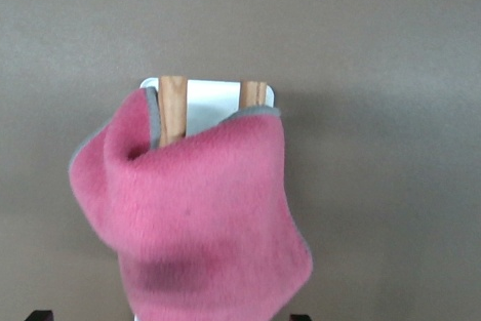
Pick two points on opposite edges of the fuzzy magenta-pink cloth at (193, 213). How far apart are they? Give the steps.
Actual size ≈ 10.8 cm
Edges: (98, 235), (284, 194)
Apparent size = √((284 − 98)² + (235 − 194)²) = 190 px
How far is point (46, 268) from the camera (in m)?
0.357
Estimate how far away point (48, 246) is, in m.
0.352
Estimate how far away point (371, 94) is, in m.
0.318
